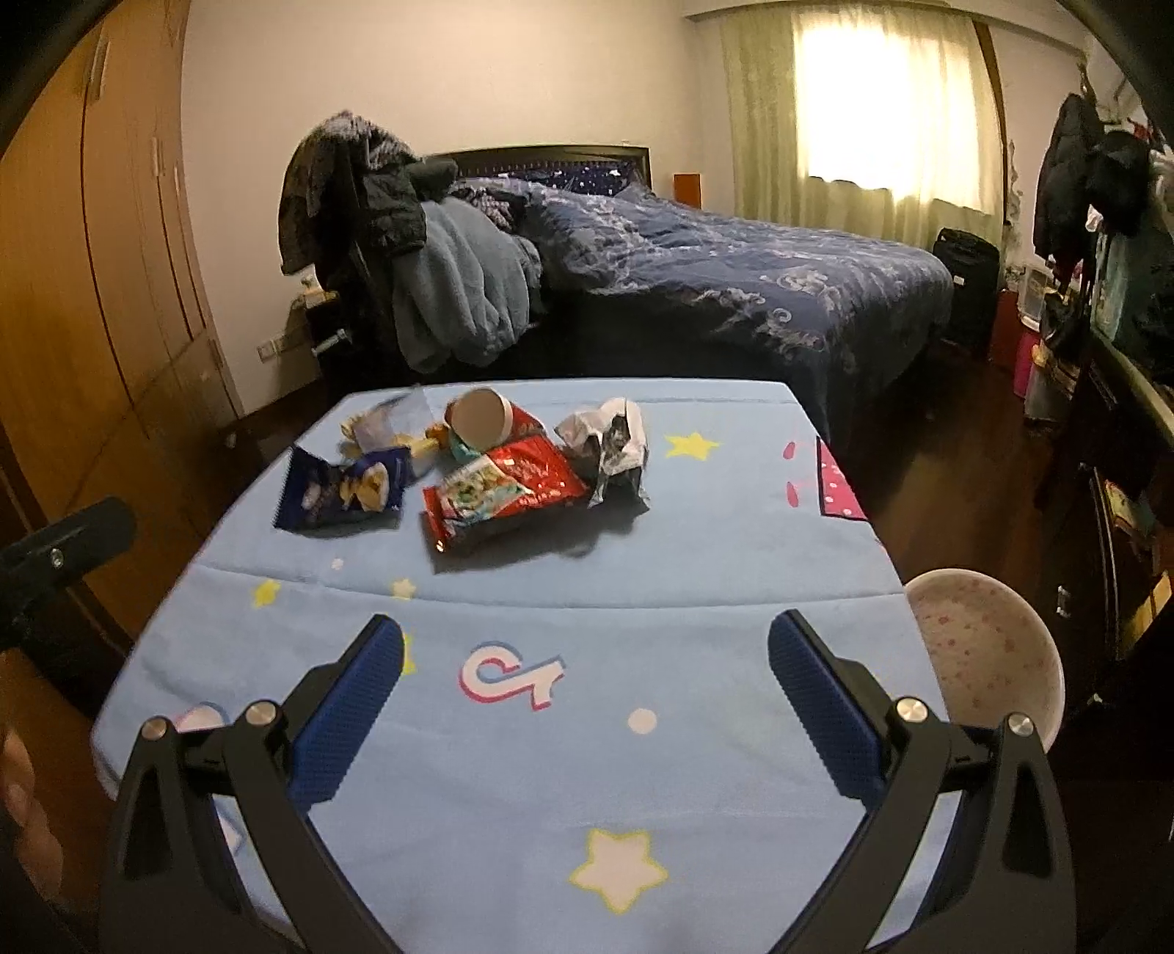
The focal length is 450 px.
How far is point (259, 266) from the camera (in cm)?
149.1
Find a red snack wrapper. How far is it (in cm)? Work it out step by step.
Position in the image: (523, 478)
Edge pixels: (427, 519), (567, 461)
Size in pixels = sqrt((567 - 427)**2 + (519 - 461)**2) = 152 px
Actual size ~ 10.7 cm
Distance from the camera = focal length * actual size / size in pixels = 450 * 10.7 / 152 = 31.7 cm
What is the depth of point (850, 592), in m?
0.238
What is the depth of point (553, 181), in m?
1.933
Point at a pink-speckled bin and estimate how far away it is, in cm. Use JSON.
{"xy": [947, 601], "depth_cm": 33.7}
